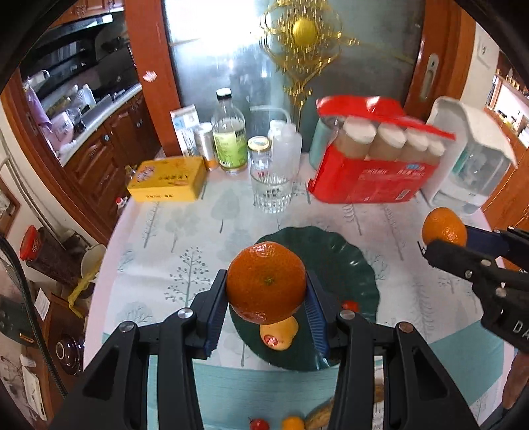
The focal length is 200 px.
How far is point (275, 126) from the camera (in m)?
0.420
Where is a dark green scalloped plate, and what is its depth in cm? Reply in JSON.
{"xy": [340, 266], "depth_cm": 33.2}
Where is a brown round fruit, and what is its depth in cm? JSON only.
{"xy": [267, 281], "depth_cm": 9.5}
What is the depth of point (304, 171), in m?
0.485
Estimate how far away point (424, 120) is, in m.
0.393
